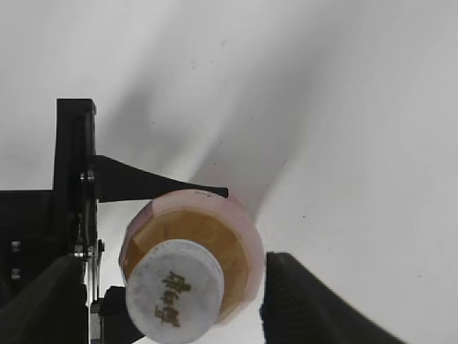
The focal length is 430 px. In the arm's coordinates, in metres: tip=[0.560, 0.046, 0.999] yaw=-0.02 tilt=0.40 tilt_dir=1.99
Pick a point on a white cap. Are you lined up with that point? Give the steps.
White cap: at (174, 286)
Where the gripper would land: (178, 279)
Offset right in the image ≈ -0.002 m
Offset up in the image ≈ -0.002 m
Image right, in the arm's axes = (cos(yaw), sin(yaw)) = (cos(-0.02), sin(-0.02)) = (1.000, -0.020)
Image up, in the arm's axes = (-sin(yaw), cos(yaw)) = (0.020, 1.000)
Move = offset right * image right + offset up * image up = -0.002 * (1.000, -0.020) + (-0.002) * (0.020, 1.000) = (-0.002, -0.002) m
Goal = tip + move = (0.560, 0.046) + (-0.002, -0.002) = (0.558, 0.044) m
Length of the move = sqrt((-0.002)^2 + (-0.002)^2) = 0.003 m
Lined up (within 0.02 m)? 0.003 < 0.02, so yes
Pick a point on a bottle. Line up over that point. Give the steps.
Bottle: at (192, 255)
Where the gripper would land: (178, 279)
Offset right in the image ≈ 0.003 m
Offset up in the image ≈ 0.006 m
Image right, in the arm's axes = (cos(yaw), sin(yaw)) = (cos(-0.02), sin(-0.02)) = (1.000, -0.020)
Image up, in the arm's axes = (-sin(yaw), cos(yaw)) = (0.020, 1.000)
Move = offset right * image right + offset up * image up = 0.003 * (1.000, -0.020) + 0.006 * (0.020, 1.000) = (0.003, 0.006) m
Goal = tip + move = (0.560, 0.046) + (0.003, 0.006) = (0.563, 0.052) m
Length of the move = sqrt(0.003^2 + 0.006^2) = 0.007 m
Lined up before the move (within 0.02 m)? 0.007 < 0.02, so yes
